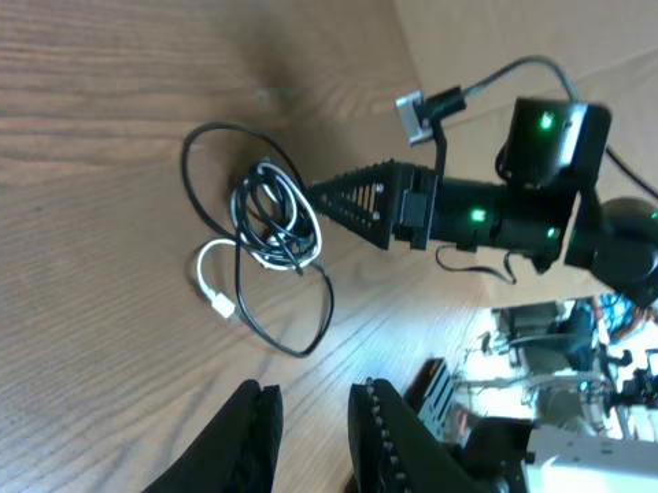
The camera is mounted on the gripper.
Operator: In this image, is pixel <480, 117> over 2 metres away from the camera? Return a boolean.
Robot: False
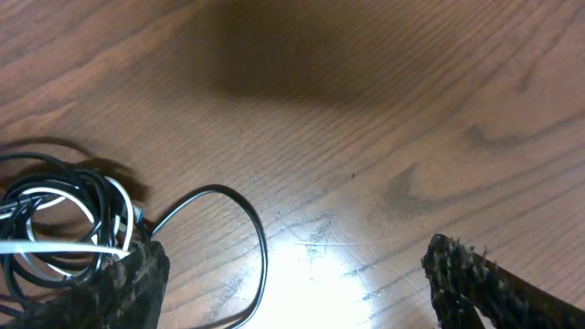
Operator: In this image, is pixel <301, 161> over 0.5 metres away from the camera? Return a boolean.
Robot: False
